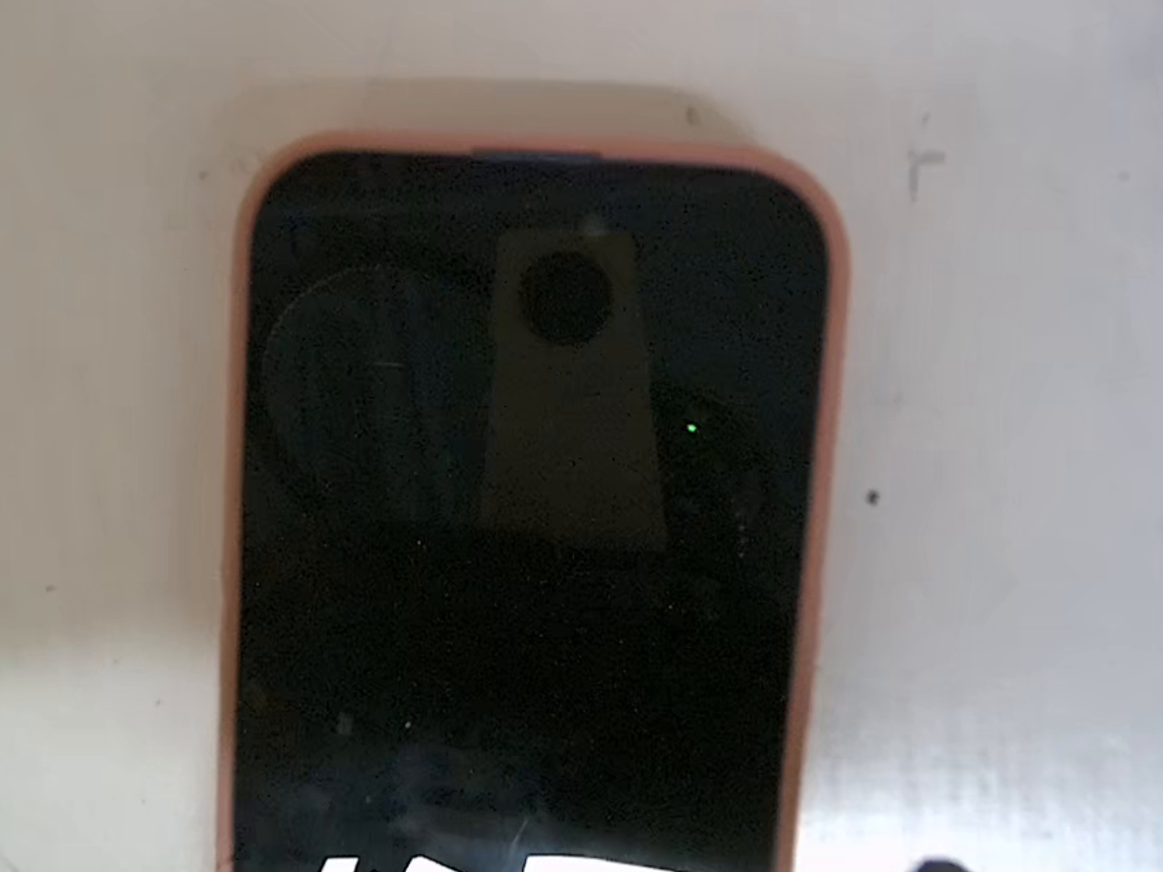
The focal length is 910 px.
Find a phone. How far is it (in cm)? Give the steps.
Pixel: (529, 335)
Edges: (226, 672), (805, 692)
Apparent size = sqrt((805 - 226)^2 + (692 - 672)^2) = 579 px
Actual size: about 7.3 cm
Depth = focal length * actual size / apparent size = 910 * 7.3 / 579 = 11.5 cm
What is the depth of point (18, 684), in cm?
13.4
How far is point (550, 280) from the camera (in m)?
0.111
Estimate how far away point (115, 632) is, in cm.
13.2
